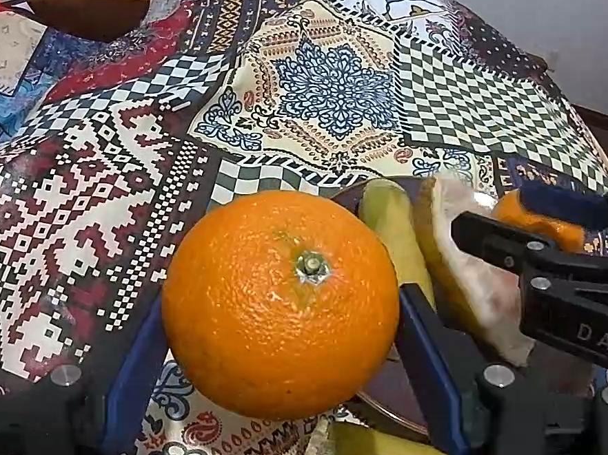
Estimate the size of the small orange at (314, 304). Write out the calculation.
True size ≈ 5.9 cm
Endpoints: (161, 304), (398, 304)
Size in pixels = 398 - 161 = 237 px
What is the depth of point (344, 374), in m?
0.089
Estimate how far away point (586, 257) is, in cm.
12.1
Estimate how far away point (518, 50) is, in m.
0.535
